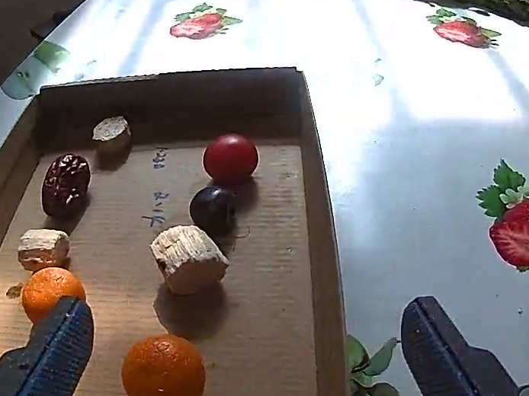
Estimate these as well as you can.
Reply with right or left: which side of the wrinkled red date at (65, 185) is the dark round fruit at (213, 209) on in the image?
right

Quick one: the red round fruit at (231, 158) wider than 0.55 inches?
yes

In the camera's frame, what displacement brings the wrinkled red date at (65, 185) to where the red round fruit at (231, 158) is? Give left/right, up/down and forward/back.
3.9 inches to the right; 0.6 inches up; 0.1 inches forward

